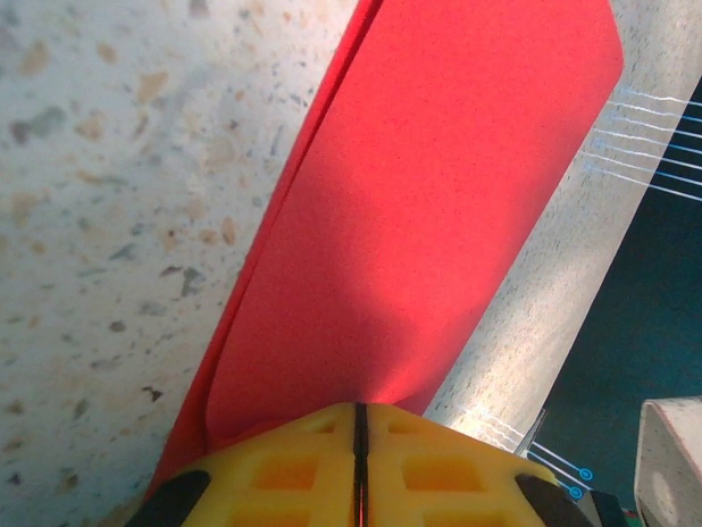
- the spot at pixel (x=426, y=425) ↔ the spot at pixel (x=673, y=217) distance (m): 0.654
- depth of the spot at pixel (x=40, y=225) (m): 0.038
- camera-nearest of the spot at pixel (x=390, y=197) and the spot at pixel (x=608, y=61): spot at pixel (x=390, y=197)
